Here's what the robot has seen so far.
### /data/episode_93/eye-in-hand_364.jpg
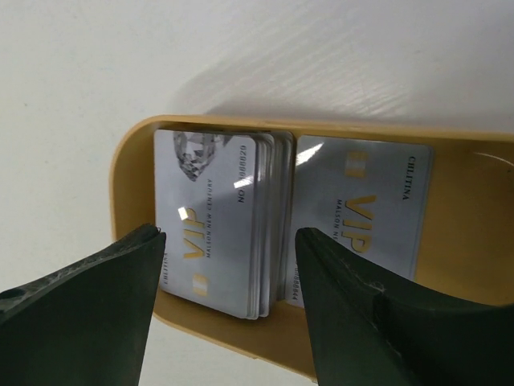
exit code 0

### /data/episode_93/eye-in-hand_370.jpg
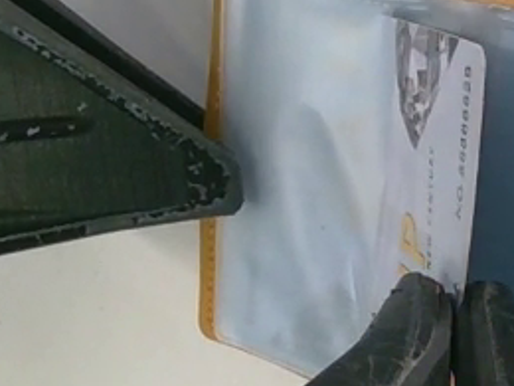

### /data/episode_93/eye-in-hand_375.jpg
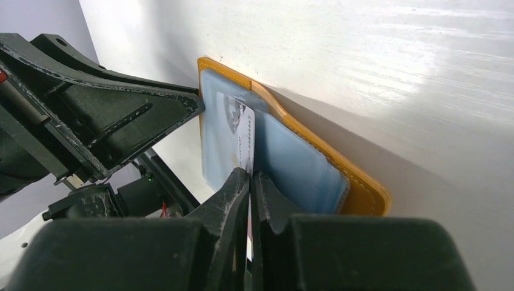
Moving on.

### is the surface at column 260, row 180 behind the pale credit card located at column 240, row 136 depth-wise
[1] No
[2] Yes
[1]

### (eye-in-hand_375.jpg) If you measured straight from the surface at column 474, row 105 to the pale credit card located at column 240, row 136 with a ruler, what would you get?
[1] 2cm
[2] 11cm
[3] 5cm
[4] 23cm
[2]

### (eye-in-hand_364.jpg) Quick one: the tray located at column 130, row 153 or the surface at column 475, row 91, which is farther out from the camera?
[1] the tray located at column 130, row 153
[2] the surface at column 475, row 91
[1]

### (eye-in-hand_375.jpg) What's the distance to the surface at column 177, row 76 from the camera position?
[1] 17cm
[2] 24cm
[2]

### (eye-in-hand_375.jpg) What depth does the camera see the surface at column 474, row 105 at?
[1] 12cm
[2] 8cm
[2]

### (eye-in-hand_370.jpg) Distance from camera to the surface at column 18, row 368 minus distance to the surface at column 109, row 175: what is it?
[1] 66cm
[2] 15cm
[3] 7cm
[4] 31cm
[2]

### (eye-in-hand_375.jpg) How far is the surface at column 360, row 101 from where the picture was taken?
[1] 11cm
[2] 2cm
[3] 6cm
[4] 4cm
[1]

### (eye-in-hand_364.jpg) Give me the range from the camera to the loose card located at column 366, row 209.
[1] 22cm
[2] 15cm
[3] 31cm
[2]

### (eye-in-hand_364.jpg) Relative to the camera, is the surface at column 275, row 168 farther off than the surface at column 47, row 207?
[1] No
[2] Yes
[1]

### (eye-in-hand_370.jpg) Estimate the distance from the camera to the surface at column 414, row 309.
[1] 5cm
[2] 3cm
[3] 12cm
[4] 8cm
[3]

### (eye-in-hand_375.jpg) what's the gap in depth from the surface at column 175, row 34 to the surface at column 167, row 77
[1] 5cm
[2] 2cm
[1]

